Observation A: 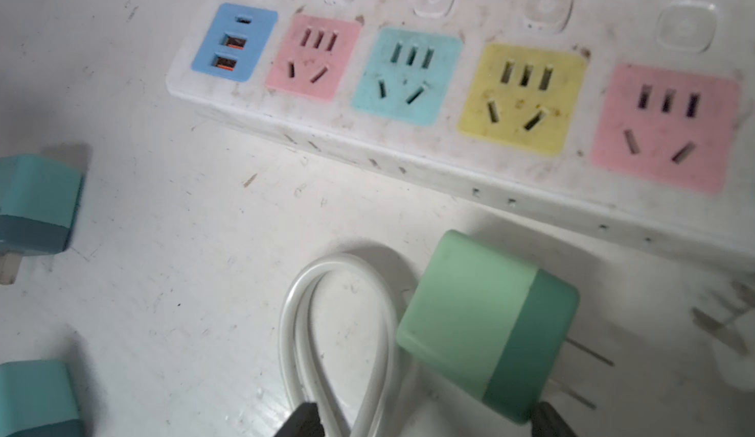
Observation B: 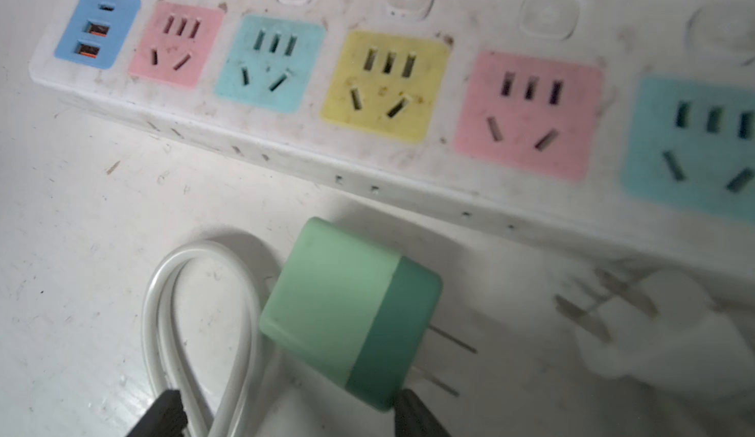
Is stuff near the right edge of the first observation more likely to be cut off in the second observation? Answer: No.
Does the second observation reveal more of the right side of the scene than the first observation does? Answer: Yes.
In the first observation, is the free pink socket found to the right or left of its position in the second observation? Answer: Right.
